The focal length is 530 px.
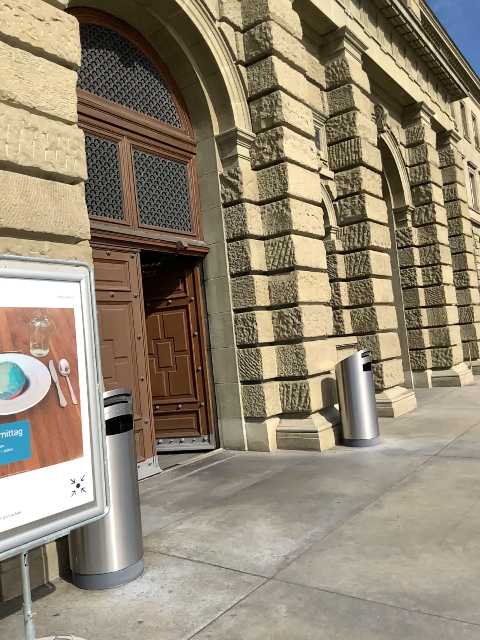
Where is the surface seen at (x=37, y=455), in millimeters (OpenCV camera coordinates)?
(-999, 704, 2633)

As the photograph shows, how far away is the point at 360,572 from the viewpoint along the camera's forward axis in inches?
132

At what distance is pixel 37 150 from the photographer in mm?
4160

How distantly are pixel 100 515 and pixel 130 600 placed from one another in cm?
64

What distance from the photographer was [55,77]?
4.41 metres

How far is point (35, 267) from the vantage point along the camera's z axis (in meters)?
2.76

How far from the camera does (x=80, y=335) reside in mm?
2885

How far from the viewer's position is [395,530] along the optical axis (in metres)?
3.86

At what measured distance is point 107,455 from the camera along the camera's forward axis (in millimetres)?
2963

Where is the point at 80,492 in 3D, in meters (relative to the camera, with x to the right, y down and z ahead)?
(-0.84, 0.95, 2.80)

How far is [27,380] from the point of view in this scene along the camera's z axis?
260 cm

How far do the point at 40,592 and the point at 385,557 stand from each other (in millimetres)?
2227

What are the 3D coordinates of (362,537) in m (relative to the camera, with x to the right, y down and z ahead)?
(0.89, 1.62, 3.83)

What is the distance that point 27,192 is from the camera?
13.3 ft
